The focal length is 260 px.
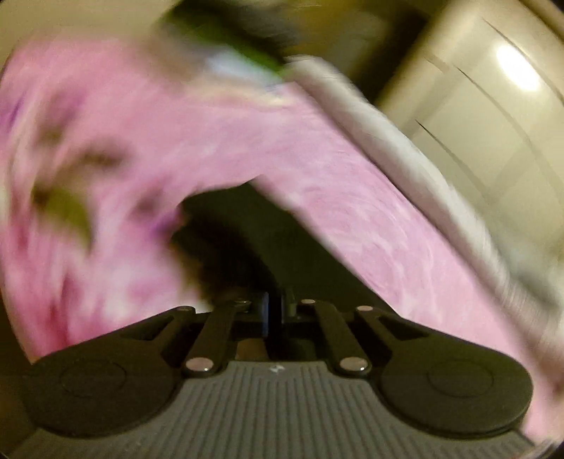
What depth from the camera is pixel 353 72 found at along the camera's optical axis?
265.1 cm

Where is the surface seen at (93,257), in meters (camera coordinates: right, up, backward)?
(-0.124, -0.021, -0.143)

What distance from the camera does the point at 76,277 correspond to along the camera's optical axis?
127 mm

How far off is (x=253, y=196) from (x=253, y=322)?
163 millimetres

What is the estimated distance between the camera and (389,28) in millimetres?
2241

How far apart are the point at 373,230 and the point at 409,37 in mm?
3007

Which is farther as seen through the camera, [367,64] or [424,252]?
[367,64]

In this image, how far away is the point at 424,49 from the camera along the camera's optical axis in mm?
1614

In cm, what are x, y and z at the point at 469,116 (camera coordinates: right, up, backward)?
(154.8, 89.9, -160.6)

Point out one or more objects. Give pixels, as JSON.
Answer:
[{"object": "dark cloth", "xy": [254, 240]}]

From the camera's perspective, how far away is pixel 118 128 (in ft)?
0.780

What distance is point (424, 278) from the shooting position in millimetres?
445

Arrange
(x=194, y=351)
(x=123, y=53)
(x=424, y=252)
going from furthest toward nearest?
(x=424, y=252) > (x=123, y=53) > (x=194, y=351)

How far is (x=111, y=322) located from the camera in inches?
4.91

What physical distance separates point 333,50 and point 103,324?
3406 millimetres

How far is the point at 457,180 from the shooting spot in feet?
5.962

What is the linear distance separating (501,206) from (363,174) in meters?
1.938

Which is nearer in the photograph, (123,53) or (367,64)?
(123,53)
